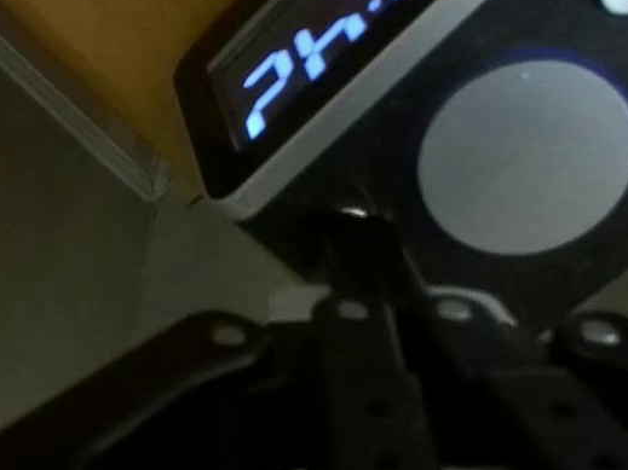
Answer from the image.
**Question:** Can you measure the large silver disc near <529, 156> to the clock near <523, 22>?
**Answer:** 2.5 centimeters

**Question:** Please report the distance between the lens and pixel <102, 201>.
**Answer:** 75.4 centimeters

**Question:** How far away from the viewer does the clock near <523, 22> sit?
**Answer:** 15.8 centimeters

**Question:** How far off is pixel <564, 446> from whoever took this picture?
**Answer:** 9.8 centimeters

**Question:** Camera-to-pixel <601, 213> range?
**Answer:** 17.5 centimeters

